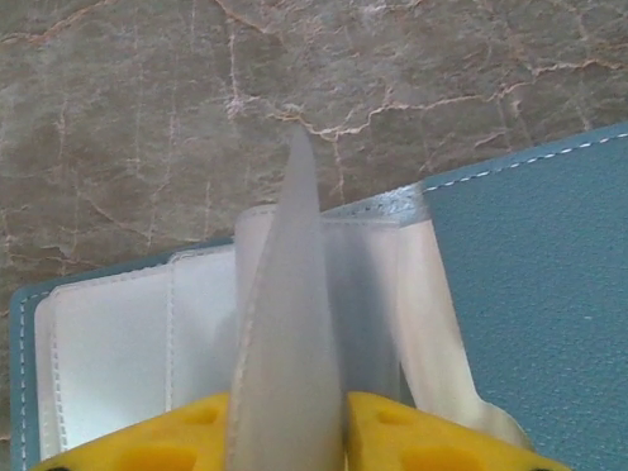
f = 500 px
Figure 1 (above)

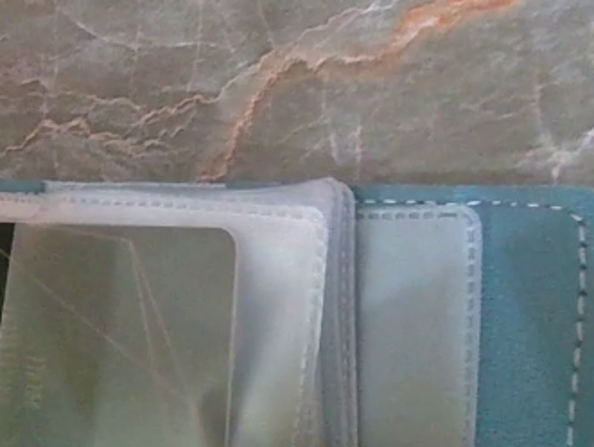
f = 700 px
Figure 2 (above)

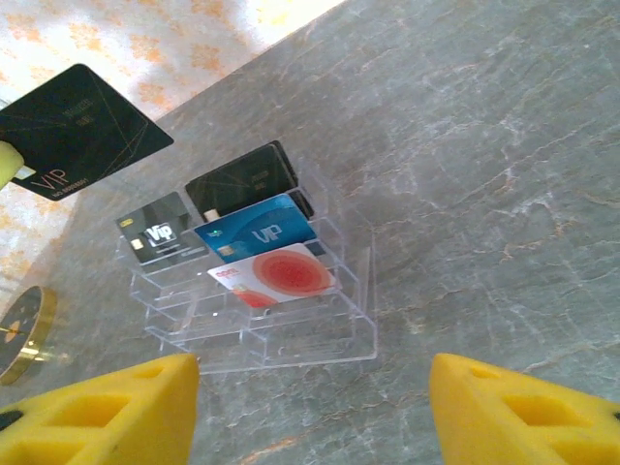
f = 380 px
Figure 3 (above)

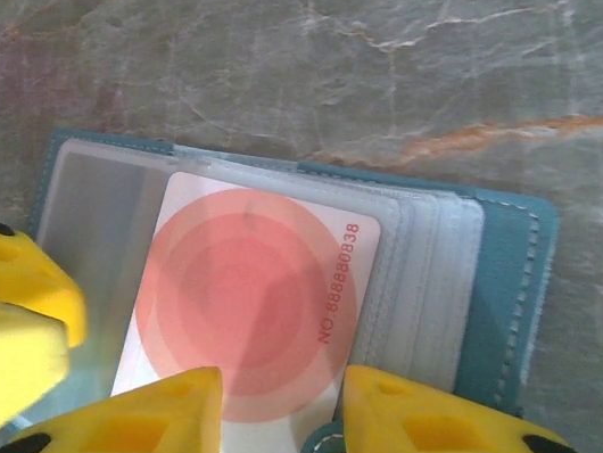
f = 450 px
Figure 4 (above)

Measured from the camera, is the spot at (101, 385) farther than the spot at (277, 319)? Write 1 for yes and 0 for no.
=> 1
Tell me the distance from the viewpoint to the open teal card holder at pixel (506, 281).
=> About 9.3 centimeters from the camera.
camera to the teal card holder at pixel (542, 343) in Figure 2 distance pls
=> Maybe 8.4 centimeters.
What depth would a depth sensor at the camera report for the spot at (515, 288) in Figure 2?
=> 8.6 centimeters from the camera.
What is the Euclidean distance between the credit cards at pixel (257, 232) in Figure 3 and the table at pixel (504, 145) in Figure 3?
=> It's about 18.6 centimeters.
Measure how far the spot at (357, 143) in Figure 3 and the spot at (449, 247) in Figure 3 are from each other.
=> ~14.6 centimeters
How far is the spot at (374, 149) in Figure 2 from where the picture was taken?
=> Close to 10.2 centimeters.
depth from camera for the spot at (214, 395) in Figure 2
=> Roughly 9.7 centimeters.
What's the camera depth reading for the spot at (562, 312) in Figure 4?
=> That's 9.0 centimeters.
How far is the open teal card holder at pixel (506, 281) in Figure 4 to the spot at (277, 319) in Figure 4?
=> My estimate is 5.2 centimeters.
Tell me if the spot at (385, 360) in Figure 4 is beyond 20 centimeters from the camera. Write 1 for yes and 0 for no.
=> 0
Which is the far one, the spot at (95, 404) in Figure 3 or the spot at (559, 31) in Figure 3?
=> The spot at (559, 31) in Figure 3.
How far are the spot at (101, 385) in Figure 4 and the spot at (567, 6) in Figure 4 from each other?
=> They're about 15.5 centimeters apart.
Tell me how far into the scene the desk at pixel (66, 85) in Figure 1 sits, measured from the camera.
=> Roughly 13.4 centimeters from the viewpoint.
